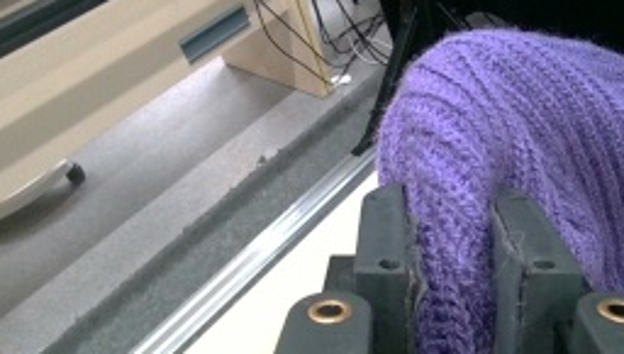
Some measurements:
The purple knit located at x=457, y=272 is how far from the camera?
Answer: 0.09 m
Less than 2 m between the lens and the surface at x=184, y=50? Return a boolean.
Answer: true
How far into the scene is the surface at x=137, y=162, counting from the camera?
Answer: 1.74 m
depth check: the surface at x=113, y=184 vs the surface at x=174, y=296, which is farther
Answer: the surface at x=113, y=184
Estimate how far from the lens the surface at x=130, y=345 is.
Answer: 1.24 m
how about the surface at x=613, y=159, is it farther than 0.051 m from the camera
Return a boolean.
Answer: true
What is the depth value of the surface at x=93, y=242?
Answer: 1.52 m
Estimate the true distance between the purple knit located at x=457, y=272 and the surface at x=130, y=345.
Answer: 1.28 m
